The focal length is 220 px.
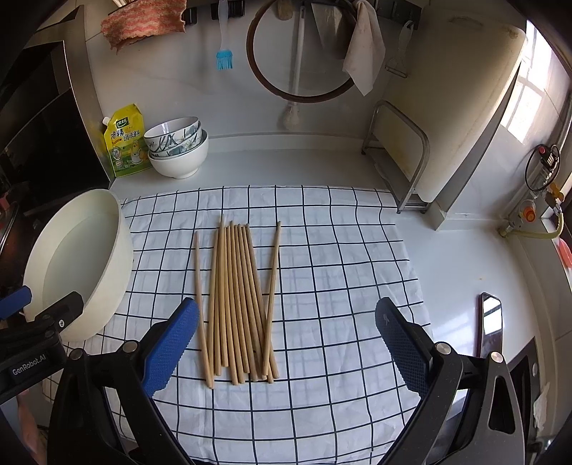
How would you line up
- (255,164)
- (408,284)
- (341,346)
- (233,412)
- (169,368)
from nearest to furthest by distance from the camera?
1. (169,368)
2. (233,412)
3. (341,346)
4. (408,284)
5. (255,164)

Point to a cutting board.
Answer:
(411, 157)

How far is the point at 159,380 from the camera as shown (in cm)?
6.2

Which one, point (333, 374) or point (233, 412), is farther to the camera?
point (333, 374)

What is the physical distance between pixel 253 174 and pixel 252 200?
100mm

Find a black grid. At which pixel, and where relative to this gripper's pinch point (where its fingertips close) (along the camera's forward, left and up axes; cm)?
(322, 286), offset (17.6, -4.8, -2.4)

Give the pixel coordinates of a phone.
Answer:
[492, 329]

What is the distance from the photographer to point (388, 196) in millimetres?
377

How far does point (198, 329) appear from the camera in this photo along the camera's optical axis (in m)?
0.257

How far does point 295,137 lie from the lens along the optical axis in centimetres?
48.2

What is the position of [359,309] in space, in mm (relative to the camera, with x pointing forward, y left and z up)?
(286, -100, -91)

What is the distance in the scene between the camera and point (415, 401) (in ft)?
0.661

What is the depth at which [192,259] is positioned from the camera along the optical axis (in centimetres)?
31.7

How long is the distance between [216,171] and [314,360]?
40.8 centimetres

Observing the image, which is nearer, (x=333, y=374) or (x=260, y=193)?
(x=333, y=374)

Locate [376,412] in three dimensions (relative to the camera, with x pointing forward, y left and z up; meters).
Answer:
(0.199, -0.113, -0.213)

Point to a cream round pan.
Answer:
[77, 265]

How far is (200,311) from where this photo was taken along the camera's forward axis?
0.268m

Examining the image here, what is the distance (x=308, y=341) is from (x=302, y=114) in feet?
1.481

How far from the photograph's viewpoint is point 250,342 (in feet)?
0.825

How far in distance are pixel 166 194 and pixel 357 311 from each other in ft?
1.283
